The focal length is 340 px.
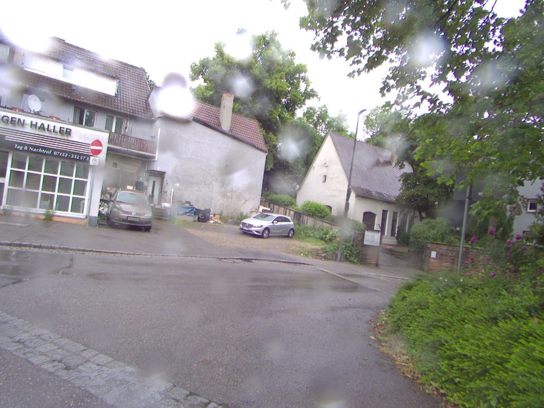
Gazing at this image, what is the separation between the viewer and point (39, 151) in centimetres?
1219

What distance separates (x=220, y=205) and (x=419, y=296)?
22.6 m

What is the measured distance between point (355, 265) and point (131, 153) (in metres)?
17.0

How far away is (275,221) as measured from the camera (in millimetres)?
20541

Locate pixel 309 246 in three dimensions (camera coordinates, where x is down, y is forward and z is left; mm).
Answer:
(2344, 19213, -2139)

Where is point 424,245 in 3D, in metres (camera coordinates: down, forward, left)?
(2.58, 21.81, -9.80)

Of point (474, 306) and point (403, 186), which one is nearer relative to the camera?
point (474, 306)

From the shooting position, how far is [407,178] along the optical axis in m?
29.8

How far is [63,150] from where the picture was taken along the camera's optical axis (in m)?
13.2

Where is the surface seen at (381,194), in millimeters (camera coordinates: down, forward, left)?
(-852, 32712, -10498)

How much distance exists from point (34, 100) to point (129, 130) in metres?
5.87

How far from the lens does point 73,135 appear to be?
13.3m

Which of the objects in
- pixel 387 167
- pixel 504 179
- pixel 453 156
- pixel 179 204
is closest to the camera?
pixel 504 179

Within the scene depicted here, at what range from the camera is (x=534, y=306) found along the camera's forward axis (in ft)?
11.4

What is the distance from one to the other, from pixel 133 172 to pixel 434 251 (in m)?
21.1

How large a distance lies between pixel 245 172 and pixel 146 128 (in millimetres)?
8356

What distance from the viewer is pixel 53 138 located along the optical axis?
513 inches

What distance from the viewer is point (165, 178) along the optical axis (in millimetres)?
24706

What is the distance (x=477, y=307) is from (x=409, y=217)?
106ft

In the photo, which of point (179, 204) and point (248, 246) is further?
point (179, 204)

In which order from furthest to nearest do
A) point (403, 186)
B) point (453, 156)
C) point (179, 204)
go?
1. point (403, 186)
2. point (179, 204)
3. point (453, 156)

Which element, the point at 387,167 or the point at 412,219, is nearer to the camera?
the point at 412,219

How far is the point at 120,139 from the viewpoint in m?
22.8
